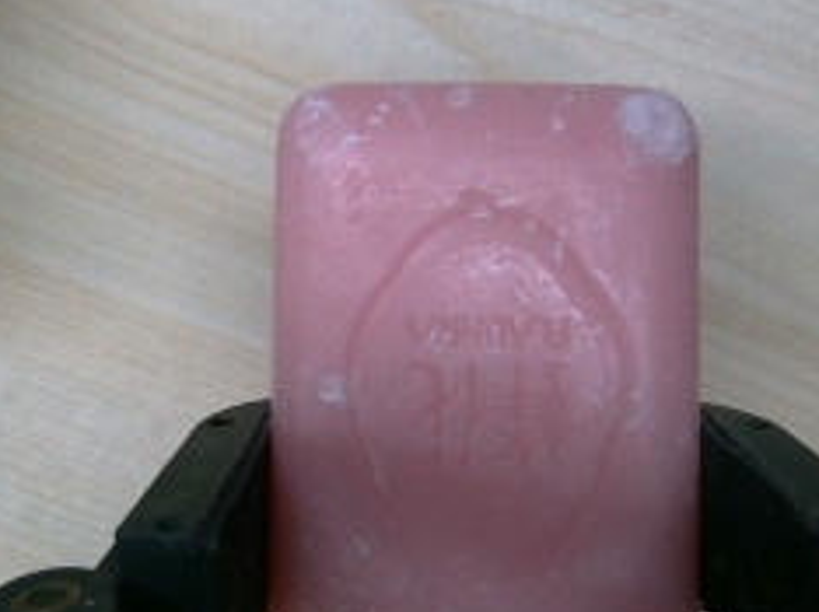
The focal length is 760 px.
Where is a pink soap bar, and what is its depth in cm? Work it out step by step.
Position in the image: (484, 382)
Opposite edges: (274, 395), (698, 395)
Span in the image = 698 - 274 = 424 px
Actual span ≈ 4.9 cm
Distance from the camera = focal length · actual span / span in the image = 760 · 4.9 / 424 = 8.8 cm
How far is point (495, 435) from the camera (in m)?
0.086
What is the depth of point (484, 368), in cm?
8.5
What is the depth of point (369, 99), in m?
0.088
